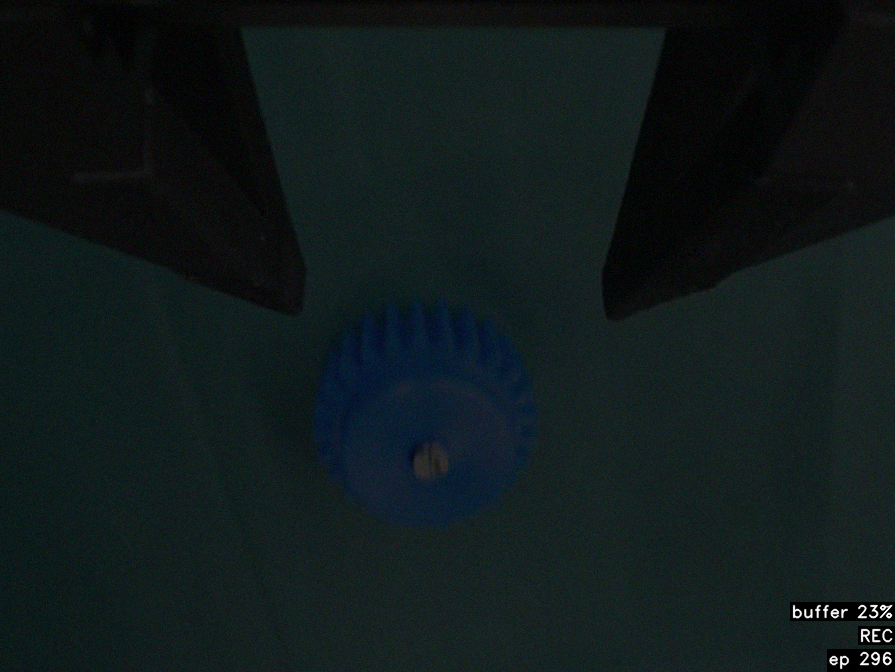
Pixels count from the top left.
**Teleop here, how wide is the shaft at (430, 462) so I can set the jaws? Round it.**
1 centimeter.

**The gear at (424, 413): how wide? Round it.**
8 centimeters.

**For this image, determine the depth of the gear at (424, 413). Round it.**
30 centimeters.

